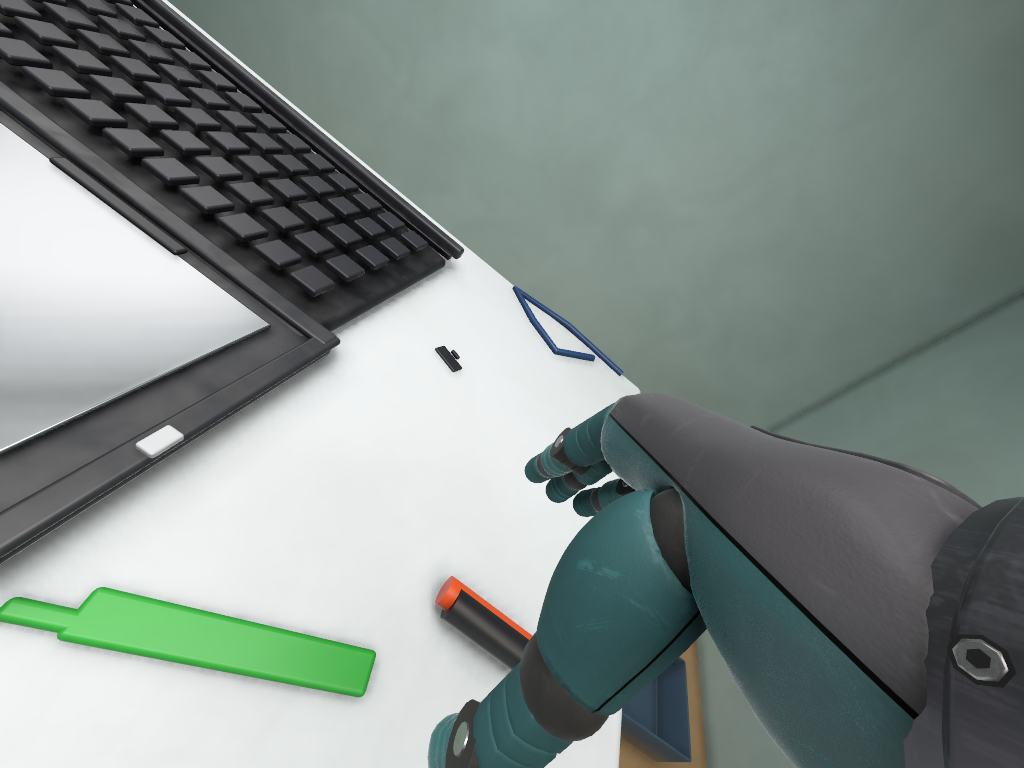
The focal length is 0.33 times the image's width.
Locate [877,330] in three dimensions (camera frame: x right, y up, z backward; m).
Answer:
(1.524, 0.223, -1.544)

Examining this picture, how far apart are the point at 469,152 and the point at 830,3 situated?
129.6 cm

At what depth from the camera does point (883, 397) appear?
152.7 centimetres

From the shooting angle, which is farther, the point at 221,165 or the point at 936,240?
the point at 936,240

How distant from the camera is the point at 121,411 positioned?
0.892 feet

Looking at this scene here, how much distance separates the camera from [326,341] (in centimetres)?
40.1

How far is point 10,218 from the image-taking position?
304mm

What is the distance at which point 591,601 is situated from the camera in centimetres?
7.5

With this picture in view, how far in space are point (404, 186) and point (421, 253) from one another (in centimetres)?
148.3

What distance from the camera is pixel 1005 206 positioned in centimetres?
124.8

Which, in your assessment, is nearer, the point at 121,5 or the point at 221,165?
the point at 221,165

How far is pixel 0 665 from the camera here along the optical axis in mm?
194

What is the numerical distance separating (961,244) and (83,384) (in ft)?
7.391

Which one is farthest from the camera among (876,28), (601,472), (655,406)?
(876,28)

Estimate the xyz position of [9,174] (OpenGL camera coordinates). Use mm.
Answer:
(-442, 184, -325)

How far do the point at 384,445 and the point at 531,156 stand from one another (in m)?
1.619

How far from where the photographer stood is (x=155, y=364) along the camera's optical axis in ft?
0.978

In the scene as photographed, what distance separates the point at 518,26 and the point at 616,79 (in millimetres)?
422

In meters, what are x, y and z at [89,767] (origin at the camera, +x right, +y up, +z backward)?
(-0.218, -0.198, -0.191)

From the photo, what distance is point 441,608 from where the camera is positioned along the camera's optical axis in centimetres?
33.0

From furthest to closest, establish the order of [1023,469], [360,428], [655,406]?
[1023,469], [360,428], [655,406]

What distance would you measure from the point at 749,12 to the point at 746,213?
0.616 meters

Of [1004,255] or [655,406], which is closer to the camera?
[655,406]
